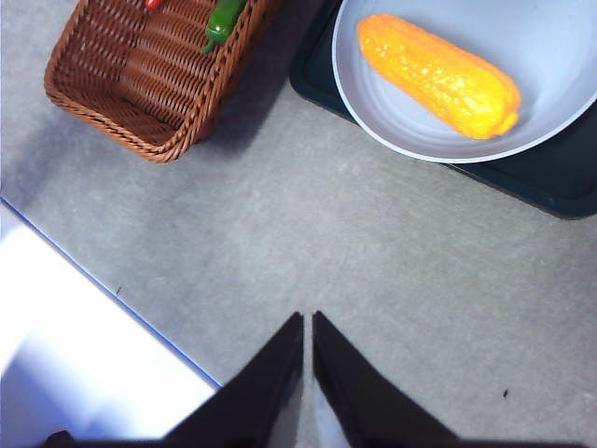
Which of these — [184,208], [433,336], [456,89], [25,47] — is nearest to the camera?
[456,89]

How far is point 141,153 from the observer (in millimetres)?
347

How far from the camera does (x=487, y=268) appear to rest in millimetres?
301

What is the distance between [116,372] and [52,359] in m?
0.08

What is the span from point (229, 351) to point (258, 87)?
9.41 inches

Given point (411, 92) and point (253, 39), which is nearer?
point (411, 92)

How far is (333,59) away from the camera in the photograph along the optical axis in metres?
0.34

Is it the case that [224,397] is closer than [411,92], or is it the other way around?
[224,397]

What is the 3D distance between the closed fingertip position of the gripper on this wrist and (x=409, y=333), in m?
0.21

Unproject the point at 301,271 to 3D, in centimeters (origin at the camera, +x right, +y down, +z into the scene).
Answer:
(-0.3, 4.0, 34.9)

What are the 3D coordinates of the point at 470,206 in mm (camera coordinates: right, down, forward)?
(122, -12, 312)

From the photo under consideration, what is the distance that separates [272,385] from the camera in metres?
0.08

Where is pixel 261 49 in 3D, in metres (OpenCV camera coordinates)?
(-0.041, -0.162, 0.395)

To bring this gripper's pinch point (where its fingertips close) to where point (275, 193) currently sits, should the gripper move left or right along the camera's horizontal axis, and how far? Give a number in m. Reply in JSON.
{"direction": "left", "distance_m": 0.028}

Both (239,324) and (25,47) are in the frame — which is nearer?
(239,324)

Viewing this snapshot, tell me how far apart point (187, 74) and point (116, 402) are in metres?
0.32

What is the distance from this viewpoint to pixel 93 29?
41.3 cm

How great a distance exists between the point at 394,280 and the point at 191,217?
7.73 inches

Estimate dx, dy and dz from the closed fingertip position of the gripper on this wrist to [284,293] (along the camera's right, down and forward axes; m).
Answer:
(-0.019, 0.030, 0.228)

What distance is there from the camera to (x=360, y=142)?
1.146 feet

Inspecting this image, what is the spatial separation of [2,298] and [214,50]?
0.36 metres

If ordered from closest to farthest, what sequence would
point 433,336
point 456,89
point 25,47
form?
1. point 456,89
2. point 433,336
3. point 25,47

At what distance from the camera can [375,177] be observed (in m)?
0.34

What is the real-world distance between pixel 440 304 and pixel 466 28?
0.21 m

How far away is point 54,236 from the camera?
45.4 centimetres

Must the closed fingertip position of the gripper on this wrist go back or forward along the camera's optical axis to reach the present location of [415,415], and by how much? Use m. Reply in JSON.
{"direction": "back", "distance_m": 0.053}

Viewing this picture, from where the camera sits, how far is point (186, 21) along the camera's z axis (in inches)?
16.56
